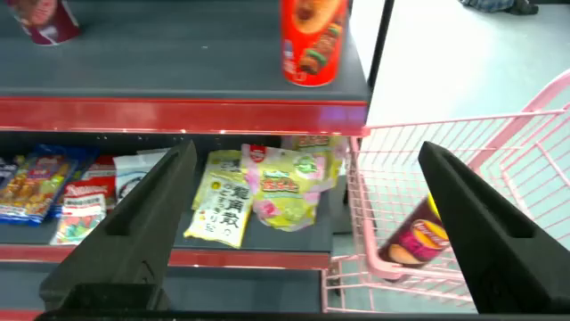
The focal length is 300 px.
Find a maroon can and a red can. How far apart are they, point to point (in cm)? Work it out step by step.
Maroon can: at (44, 17), depth ~ 39.9 cm
Red can: at (313, 18), depth ~ 27.6 cm
Gap across the image ~ 35.8 cm
Depth gap = 39.9 - 27.6 = 12.3 cm
Total distance = sqrt(gap across the image**2 + depth gap**2) = sqrt(35.8**2 + 12.3**2) = 37.9 cm
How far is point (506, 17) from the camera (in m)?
2.624
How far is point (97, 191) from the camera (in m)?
0.705
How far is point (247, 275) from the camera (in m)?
0.990
